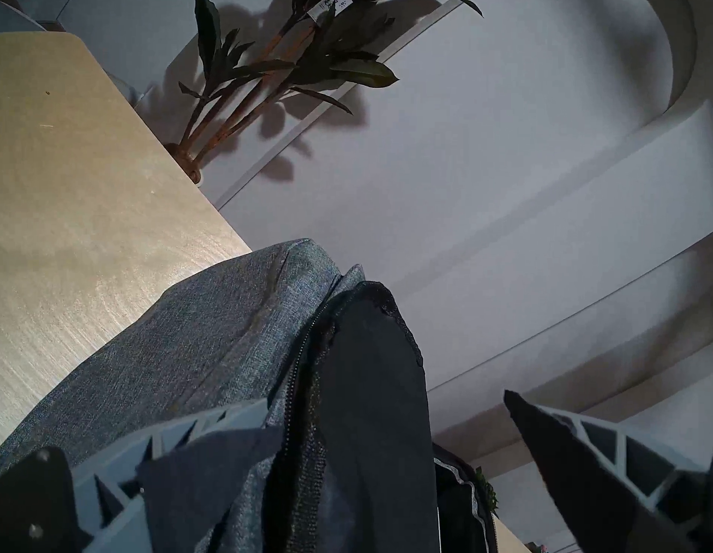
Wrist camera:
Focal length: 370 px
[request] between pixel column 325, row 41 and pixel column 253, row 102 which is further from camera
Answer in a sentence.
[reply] From the camera's viewpoint, the farther of pixel column 325, row 41 and pixel column 253, row 102 is pixel column 253, row 102.
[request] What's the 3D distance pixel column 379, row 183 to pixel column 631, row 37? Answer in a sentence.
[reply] The vector from pixel column 379, row 183 to pixel column 631, row 37 has a length of 1.2m.
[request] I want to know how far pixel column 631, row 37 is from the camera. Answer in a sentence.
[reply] The camera depth at pixel column 631, row 37 is 1.2m.
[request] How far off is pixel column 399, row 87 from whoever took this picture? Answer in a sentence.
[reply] Looking through the camera, pixel column 399, row 87 is about 1.4m away.
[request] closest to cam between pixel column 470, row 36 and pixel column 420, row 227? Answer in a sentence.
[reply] Measured from the camera, the closer of pixel column 470, row 36 and pixel column 420, row 227 is pixel column 470, row 36.
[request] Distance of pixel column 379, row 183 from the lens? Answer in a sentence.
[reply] Pixel column 379, row 183 is at a depth of 1.6m.
